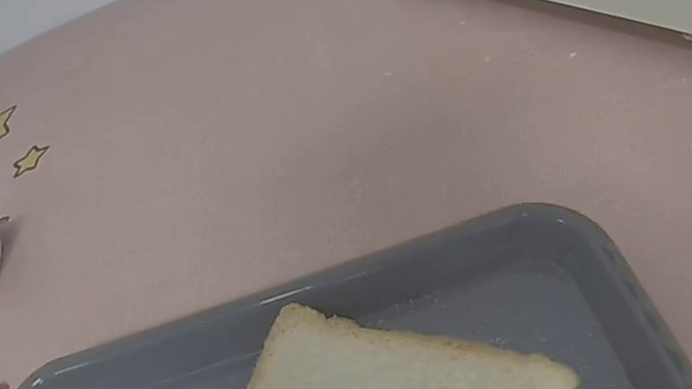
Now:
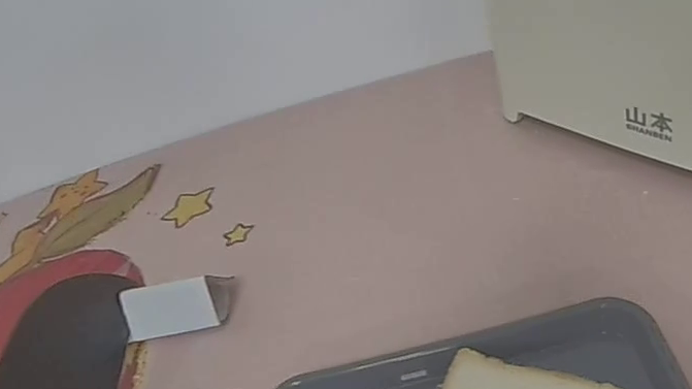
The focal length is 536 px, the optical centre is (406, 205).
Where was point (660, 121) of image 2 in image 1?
out of view
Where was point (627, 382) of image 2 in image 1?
[570, 346]
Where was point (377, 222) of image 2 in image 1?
[198, 123]
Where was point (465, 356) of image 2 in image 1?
[292, 317]
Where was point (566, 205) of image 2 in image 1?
[460, 79]
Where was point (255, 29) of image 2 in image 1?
out of view
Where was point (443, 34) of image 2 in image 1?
out of view
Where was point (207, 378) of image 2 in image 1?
out of view
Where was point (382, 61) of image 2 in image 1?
out of view
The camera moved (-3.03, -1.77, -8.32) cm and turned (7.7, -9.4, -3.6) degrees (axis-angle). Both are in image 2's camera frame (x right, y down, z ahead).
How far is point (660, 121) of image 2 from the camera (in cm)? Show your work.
Match in image 1: out of view, so can't triangulate
Depth by eye ≈ 24.6 cm
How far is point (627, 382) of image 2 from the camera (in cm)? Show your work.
Match in image 1: (570, 346)
Lens distortion: too large to triangulate
Depth by eye ≈ 17.8 cm
